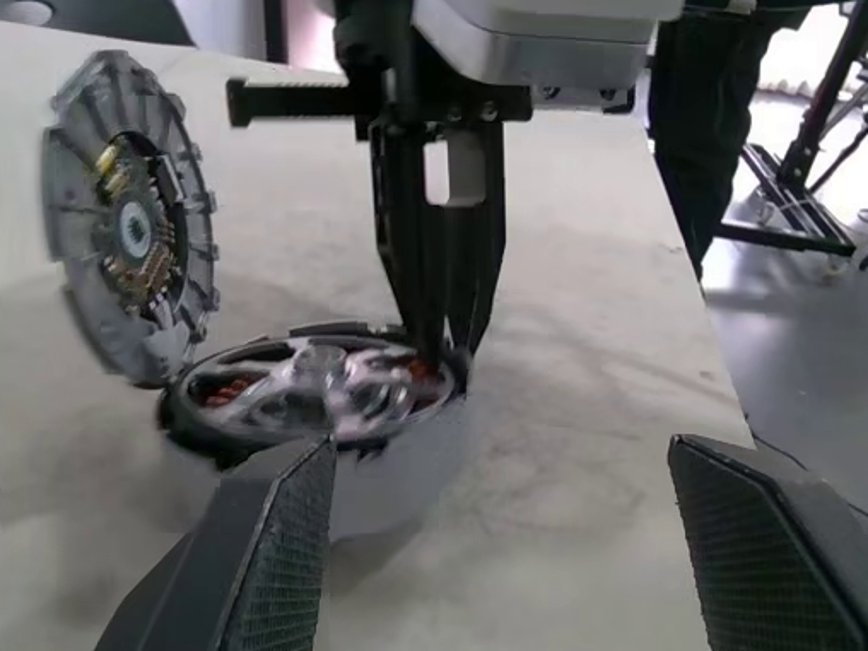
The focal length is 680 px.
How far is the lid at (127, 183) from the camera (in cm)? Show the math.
Actual size ≈ 8.4 cm
Opposite edges: (123, 54), (135, 384)
Size in pixels = √((135 − 123)² + (384 − 54)²) = 330 px
Depth = focal length × actual size ÷ size in pixels = 680 × 8.4 ÷ 330 = 17.3 cm
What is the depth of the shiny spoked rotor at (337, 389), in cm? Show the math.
Actual size ≈ 8.1 cm
Opposite edges: (178, 384), (455, 393)
Size in pixels = √((455 − 178)² + (393 − 384)²) = 277 px
Depth = focal length × actual size ÷ size in pixels = 680 × 8.1 ÷ 277 = 19.9 cm
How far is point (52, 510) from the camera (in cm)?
20.2
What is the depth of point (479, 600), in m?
0.20
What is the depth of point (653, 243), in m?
0.41
